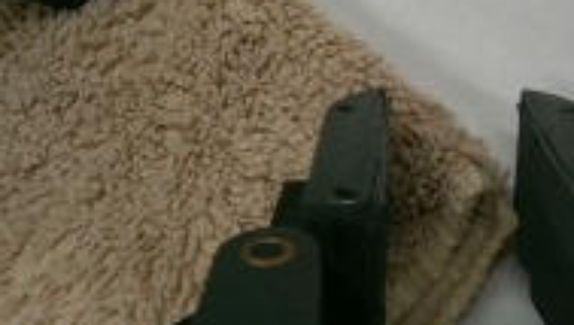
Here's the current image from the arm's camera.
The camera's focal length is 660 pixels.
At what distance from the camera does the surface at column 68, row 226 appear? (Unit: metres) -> 0.113 m
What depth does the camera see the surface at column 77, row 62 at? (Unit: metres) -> 0.138 m
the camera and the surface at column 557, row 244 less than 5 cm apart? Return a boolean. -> false
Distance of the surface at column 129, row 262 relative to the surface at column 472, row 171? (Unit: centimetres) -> 5.3 cm
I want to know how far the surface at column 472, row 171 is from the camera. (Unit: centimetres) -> 8.7 cm
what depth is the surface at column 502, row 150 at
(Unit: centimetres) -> 11.0 cm
